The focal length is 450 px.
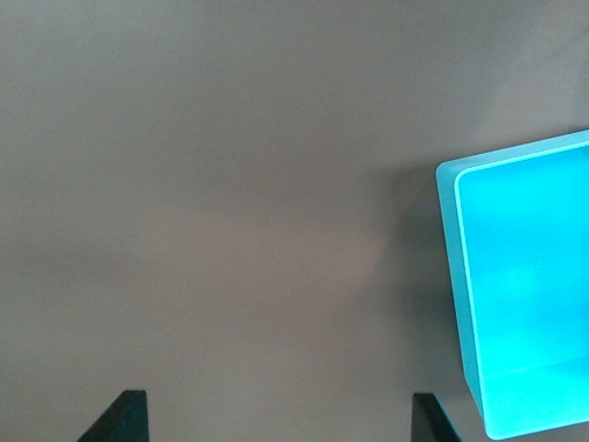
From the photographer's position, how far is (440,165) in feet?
1.692

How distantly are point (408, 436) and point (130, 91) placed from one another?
0.573 m

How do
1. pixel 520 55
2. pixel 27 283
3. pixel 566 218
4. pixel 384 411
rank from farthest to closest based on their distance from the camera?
pixel 384 411, pixel 27 283, pixel 566 218, pixel 520 55

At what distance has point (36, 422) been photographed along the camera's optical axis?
2.037 feet

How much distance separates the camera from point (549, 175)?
1.693ft

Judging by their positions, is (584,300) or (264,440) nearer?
(584,300)

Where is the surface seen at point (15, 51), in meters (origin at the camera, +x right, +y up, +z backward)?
(-0.294, 0.178, -0.494)

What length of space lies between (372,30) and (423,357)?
406 millimetres

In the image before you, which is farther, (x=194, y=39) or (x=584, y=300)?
(x=584, y=300)

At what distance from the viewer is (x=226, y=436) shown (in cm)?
62.3

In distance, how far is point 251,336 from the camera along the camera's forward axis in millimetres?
580

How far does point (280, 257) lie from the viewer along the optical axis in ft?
1.803

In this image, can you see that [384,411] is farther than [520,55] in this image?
Yes

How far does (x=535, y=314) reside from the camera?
562mm

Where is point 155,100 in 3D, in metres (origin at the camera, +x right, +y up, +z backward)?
(-0.151, 0.131, -0.504)

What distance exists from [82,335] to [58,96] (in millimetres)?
294

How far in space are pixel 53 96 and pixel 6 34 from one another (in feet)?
0.238

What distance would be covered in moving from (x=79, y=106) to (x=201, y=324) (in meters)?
0.291

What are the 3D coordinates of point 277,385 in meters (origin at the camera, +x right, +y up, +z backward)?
(-0.023, -0.221, -0.599)

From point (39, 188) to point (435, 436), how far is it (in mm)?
541

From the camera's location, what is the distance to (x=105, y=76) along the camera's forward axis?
0.498 metres

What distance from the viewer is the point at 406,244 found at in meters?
0.543

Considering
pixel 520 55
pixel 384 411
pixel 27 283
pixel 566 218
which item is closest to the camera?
pixel 520 55
